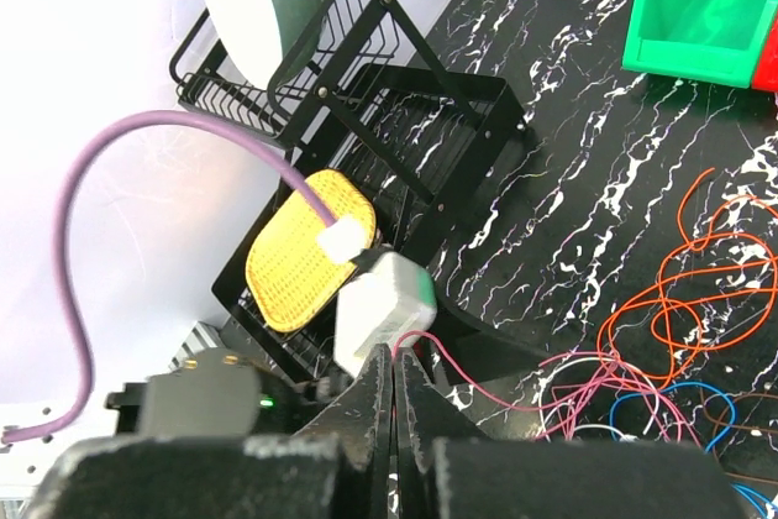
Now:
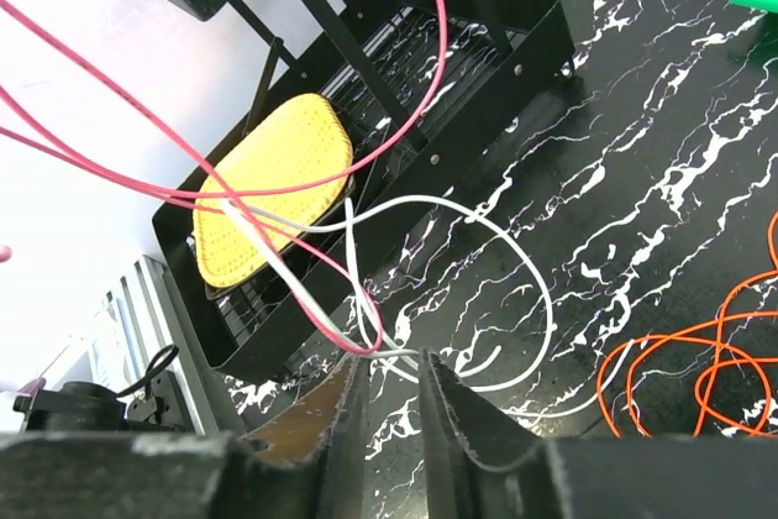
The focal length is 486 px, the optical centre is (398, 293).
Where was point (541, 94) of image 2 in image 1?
[506, 144]
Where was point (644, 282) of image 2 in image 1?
[604, 267]
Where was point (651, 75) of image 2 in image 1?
[581, 122]
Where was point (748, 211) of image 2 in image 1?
[663, 208]
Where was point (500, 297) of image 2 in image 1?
[507, 297]
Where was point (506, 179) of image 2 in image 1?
[493, 212]
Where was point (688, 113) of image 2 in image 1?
[611, 145]
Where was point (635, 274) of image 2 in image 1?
[598, 263]
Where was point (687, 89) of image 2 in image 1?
[607, 129]
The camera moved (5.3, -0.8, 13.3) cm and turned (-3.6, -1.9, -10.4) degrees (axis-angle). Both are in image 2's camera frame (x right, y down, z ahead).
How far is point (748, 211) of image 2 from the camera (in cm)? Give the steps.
Same point in image 1: (663, 208)
Lens distortion: small
Corrected for the turn = (663, 208) rotated by (3.6, 1.9, 10.4) degrees = (701, 227)
Disparity in x = 701 - 748 = -47 px
Pixels from centre = 701 - 398 = 303 px
Depth = (focal length · move right - pixels from centre · move ahead) / disparity = (486 · 5.3 - 303 · 13.3) / (-47) = (2575.8 - 4029.9) / (-47) = -1454.1 / (-47) = 30.9 cm
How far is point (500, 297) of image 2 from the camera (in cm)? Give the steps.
Same point in image 1: (507, 297)
Lens distortion: small
Corrected for the turn = (507, 297) rotated by (3.6, 1.9, 10.4) degrees = (524, 288)
Disparity in x = 524 - 500 = 24 px
Pixels from centre = 524 - 398 = 126 px
Depth = (focal length · move right - pixels from centre · move ahead) / disparity = (486 · 5.3 - 126 · 13.3) / 24 = (2575.8 - 1675.8) / 24 = 900 / 24 = 37.5 cm
